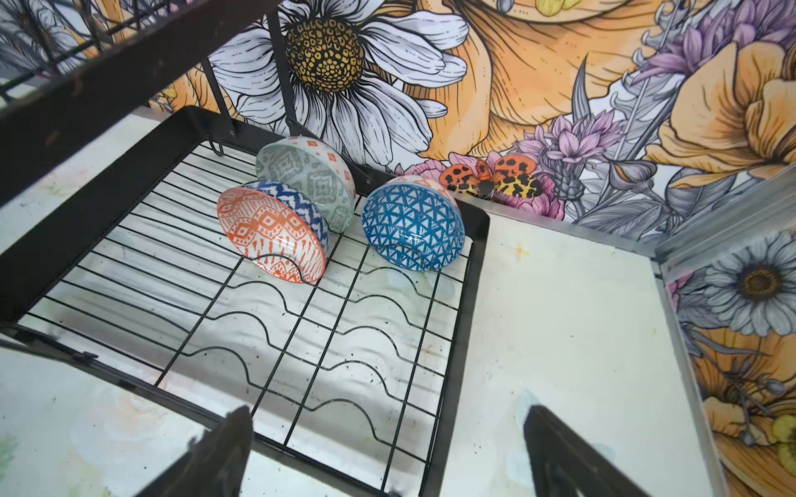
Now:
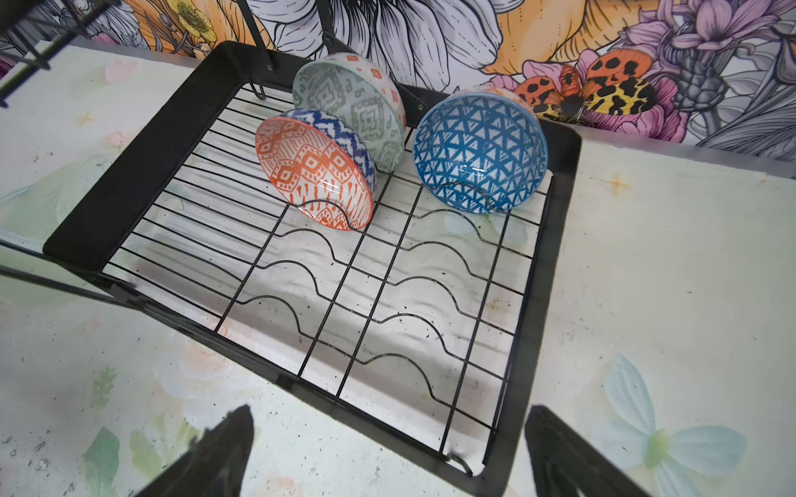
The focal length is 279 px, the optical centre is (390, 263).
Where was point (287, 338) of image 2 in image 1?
[233, 390]
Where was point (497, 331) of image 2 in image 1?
[431, 373]
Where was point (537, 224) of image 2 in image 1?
[461, 281]
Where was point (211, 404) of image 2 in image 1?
[141, 467]
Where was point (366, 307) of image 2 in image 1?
[315, 355]
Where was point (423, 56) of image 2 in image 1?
[371, 138]
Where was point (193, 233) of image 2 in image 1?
[135, 282]
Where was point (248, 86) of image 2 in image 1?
[206, 143]
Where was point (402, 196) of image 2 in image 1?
[351, 253]
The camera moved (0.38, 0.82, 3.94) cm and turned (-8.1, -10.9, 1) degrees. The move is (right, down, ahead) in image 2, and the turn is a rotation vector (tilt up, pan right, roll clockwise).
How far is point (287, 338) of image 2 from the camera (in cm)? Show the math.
Same point in image 1: (233, 390)
Lens distortion: small, but non-square pixels can throw off triangulation
Estimated depth: about 26.8 cm
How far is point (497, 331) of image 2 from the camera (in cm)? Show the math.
Same point in image 1: (431, 373)
Lens distortion: small
Without the rotation = (431, 373) rotated by (8.1, 10.9, -1) degrees = (486, 332)
Disparity in x = 486 - 497 = -11 px
Pixels from centre = 486 - 390 = 96 px
Depth = (focal length * move right - pixels from centre * move ahead) / disparity = (279 * 0.38 - 96 * 3.94) / (-11) = (106.02 - 378.24) / (-11) = -272.22 / (-11) = 24.7 cm
